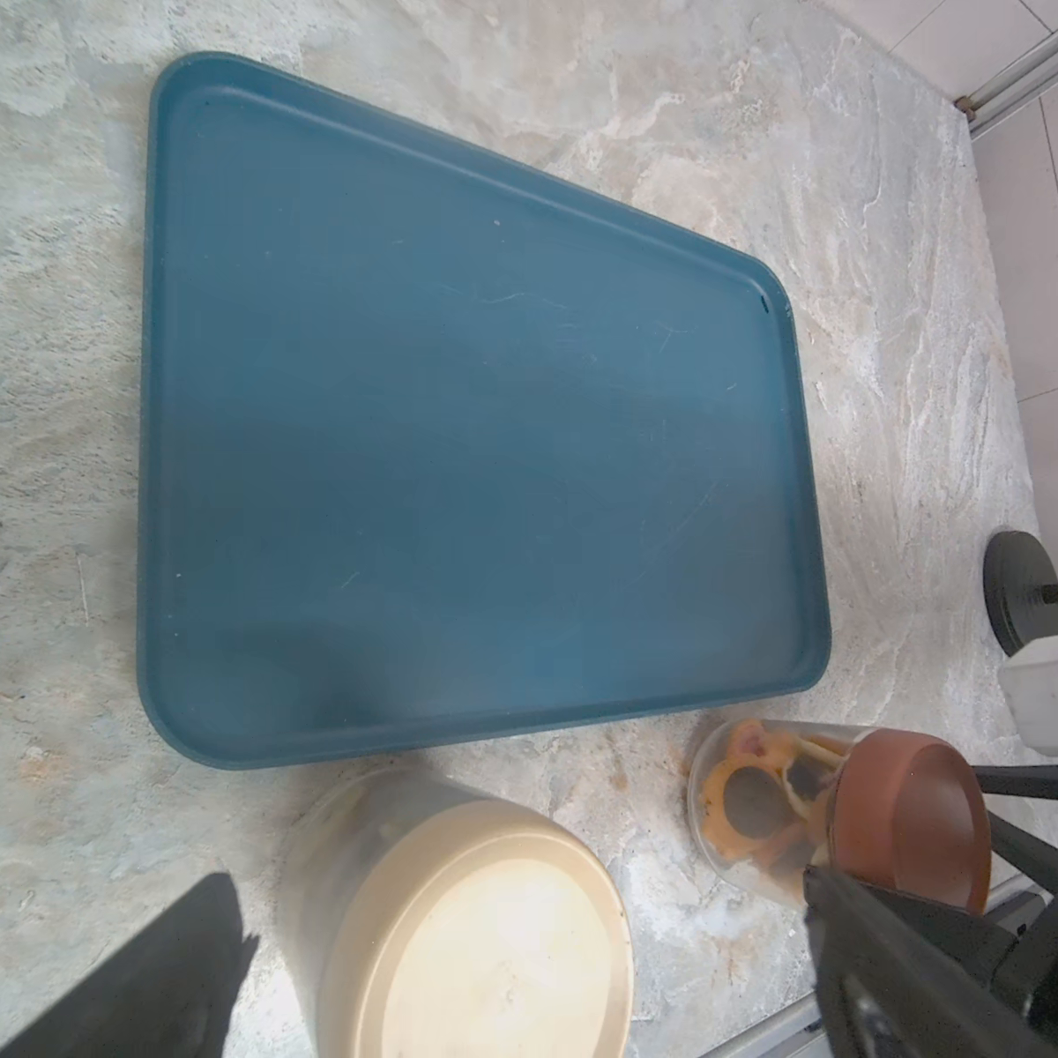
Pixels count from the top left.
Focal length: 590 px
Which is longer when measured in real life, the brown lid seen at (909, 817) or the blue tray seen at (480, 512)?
blue tray
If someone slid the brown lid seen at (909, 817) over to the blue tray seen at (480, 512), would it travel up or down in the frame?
up
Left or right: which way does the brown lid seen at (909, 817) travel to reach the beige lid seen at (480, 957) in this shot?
left
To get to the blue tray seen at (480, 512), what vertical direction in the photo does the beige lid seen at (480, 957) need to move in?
up
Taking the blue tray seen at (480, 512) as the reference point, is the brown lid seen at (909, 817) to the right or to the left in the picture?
right
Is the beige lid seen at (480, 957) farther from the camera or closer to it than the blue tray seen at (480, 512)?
closer
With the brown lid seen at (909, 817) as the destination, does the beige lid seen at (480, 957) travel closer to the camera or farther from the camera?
farther
